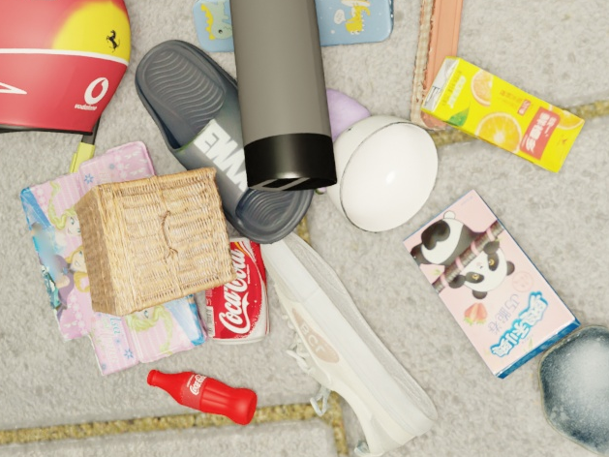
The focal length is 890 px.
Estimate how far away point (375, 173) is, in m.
0.830
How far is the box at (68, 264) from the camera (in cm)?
96.6
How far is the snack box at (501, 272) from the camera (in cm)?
82.2
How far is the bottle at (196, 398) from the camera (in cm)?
93.7
